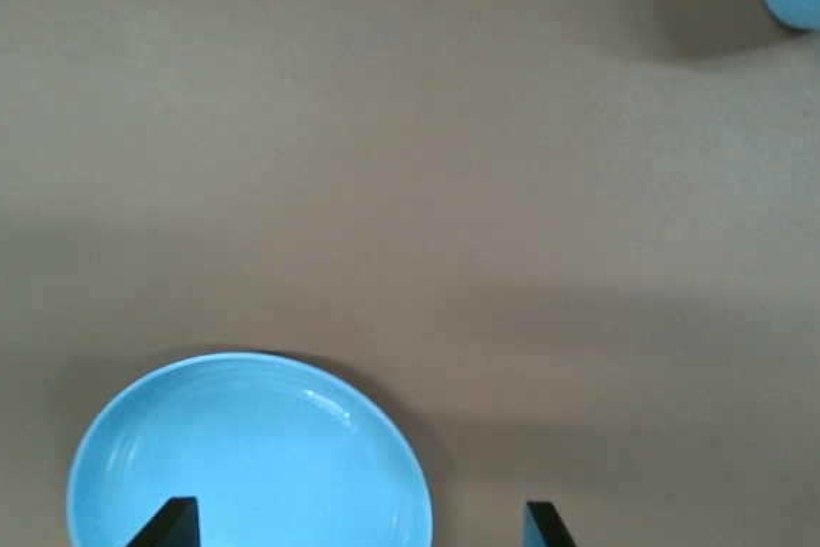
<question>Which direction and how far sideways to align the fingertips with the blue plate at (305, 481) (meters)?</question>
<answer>0.044 m left.</answer>
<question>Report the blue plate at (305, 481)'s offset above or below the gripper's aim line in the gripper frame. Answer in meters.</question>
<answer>0.055 m down.</answer>
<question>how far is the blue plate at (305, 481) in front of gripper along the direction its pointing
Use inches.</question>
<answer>5.9 in.</answer>
